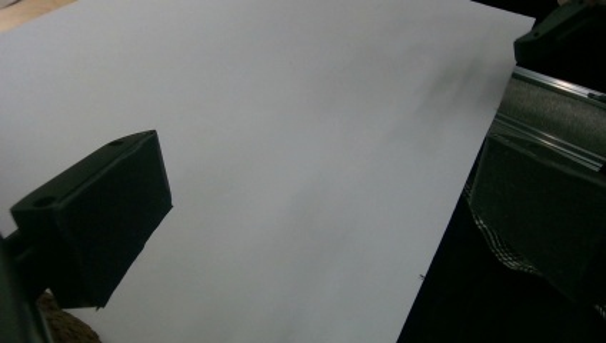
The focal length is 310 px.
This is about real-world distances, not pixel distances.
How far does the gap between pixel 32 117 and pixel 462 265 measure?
40.7 cm

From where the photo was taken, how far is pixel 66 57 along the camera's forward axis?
1.073 ft

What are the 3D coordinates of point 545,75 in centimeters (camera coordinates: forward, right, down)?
(128.2, 100.9, -40.3)

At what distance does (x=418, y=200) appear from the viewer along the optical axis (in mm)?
242

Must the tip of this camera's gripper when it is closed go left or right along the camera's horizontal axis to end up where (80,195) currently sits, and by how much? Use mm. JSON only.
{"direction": "left", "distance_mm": 48}

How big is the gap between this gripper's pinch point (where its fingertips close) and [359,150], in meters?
0.17

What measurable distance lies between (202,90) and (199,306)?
0.663 feet

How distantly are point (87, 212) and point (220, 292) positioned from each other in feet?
0.50

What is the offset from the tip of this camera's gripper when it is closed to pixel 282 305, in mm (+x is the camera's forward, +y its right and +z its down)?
(87, -18, 89)

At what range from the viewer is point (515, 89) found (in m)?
1.29

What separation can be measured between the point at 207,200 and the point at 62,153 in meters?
0.13

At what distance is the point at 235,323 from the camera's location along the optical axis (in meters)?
0.19

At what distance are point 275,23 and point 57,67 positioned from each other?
0.785 feet

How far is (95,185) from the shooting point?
6.4 cm

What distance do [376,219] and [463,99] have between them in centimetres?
17.4

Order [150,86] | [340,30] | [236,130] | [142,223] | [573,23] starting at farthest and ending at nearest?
[340,30] → [150,86] → [236,130] → [573,23] → [142,223]

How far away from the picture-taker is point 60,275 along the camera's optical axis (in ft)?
0.20

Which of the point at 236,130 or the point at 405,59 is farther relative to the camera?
the point at 405,59

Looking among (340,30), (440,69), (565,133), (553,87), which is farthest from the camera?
(553,87)

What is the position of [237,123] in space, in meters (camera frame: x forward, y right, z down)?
(0.282, -0.059, -0.044)

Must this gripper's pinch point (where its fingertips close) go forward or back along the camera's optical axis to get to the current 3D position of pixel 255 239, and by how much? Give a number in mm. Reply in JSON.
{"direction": "forward", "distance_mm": 111}

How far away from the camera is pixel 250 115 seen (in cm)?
28.9

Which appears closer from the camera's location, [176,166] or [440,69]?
[176,166]

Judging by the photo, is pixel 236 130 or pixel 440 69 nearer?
pixel 236 130

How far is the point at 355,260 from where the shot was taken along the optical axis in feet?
0.70

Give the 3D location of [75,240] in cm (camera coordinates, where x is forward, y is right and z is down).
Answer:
(5.9, -4.4, 1.3)

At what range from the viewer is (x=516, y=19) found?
1.352 ft
